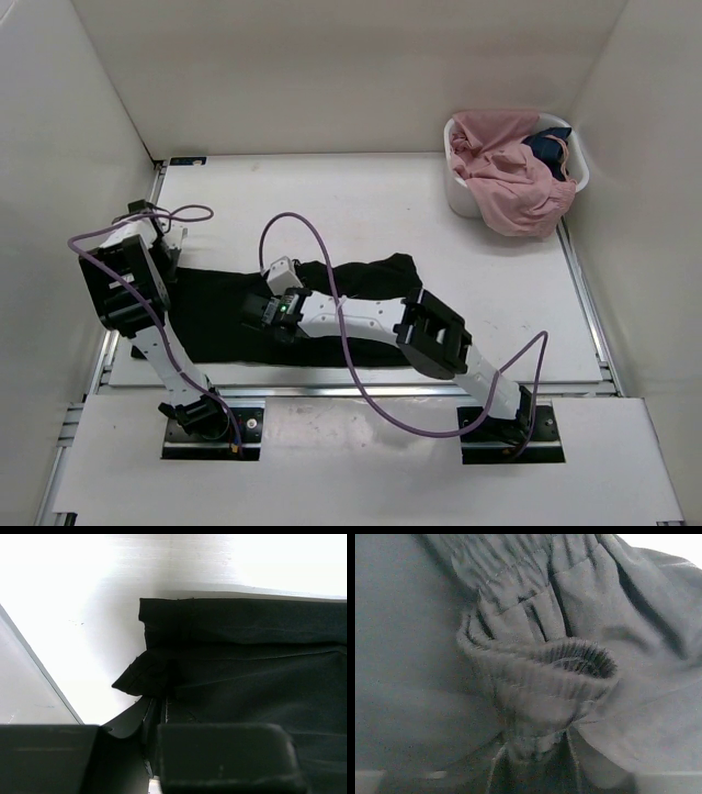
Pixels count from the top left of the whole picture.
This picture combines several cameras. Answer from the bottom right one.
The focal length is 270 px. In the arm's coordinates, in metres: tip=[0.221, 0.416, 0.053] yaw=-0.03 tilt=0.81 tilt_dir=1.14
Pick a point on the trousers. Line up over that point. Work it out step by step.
Trousers: at (660, 687)
Spot straight below the gripper: (541, 727)
Error right in the picture ≈ 0.106 m
Error up in the picture ≈ 0.016 m
Picture right, in the arm's axes = (cos(yaw), sin(yaw)) = (cos(-0.03), sin(-0.03)) = (1.000, -0.030)
Picture up, in the arm's axes = (-sin(yaw), cos(yaw)) = (0.030, 1.000)
Move = error right × picture right + error up × picture up = 0.106 × (1.000, -0.030) + 0.016 × (0.030, 1.000) = (0.106, 0.013) m
Goal = tip + move = (0.221, 0.416) + (0.106, 0.013) = (0.327, 0.429) m
Distance to move = √(0.106² + 0.013²) = 0.107 m
Lined up already (within 0.02 m)? 0.107 ≥ 0.02, so no
